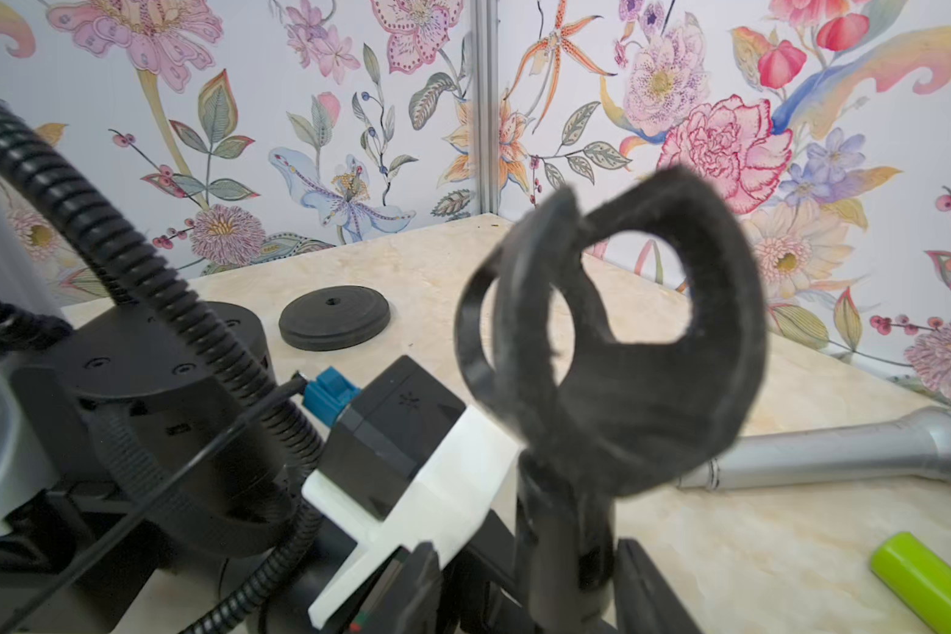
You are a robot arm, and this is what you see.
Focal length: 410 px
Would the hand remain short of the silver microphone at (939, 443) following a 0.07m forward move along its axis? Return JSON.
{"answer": true}
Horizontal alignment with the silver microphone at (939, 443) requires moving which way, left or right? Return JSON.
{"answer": "right"}
